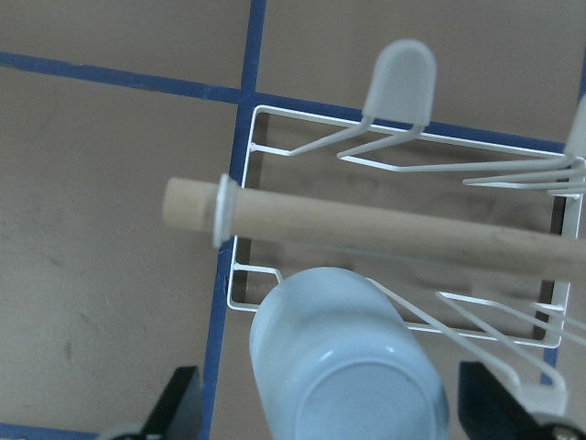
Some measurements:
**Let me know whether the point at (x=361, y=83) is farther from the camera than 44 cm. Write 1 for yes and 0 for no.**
0

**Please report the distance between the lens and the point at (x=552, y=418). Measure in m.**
About 0.140 m from the camera.

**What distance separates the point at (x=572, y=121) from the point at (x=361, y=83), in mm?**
Approximately 153 mm.

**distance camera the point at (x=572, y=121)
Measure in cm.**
Estimated at 29.7 cm.

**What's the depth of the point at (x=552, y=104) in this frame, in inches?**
It's roughly 11.6 in from the lens.

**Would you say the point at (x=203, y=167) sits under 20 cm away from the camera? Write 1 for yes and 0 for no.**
0

